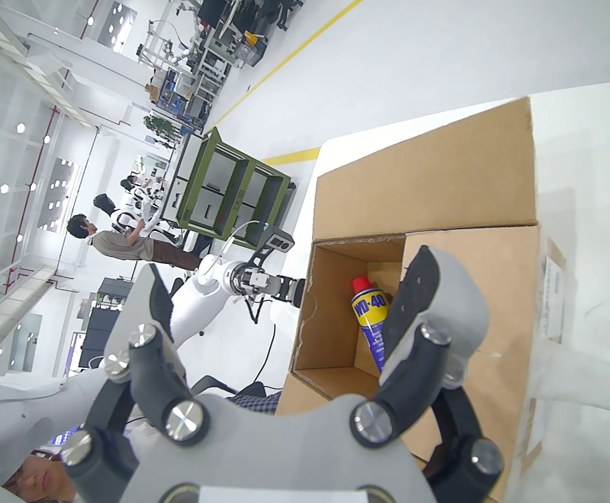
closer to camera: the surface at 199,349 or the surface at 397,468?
The surface at 397,468.
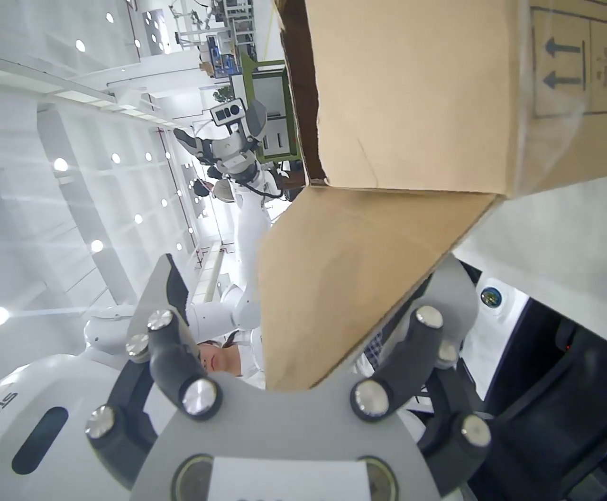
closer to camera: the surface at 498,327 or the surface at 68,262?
The surface at 498,327.
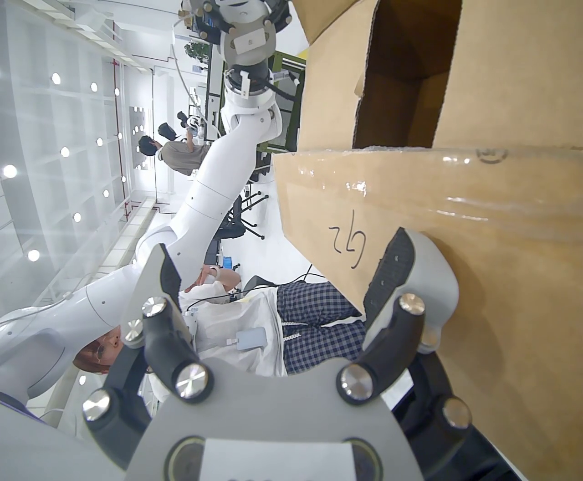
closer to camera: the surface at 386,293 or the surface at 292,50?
The surface at 386,293.
